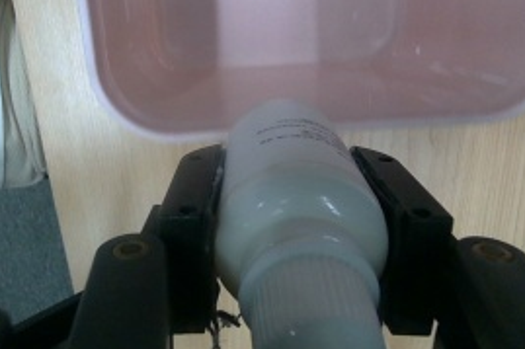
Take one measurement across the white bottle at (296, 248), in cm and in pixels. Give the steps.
True size ≈ 3.1 cm
Endpoints: (215, 247), (385, 250)
Size in the image = √((385 - 215)² + (250 - 247)²) = 170 px
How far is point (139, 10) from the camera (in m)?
0.24
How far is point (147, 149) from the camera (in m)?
0.27
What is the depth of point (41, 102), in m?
0.26
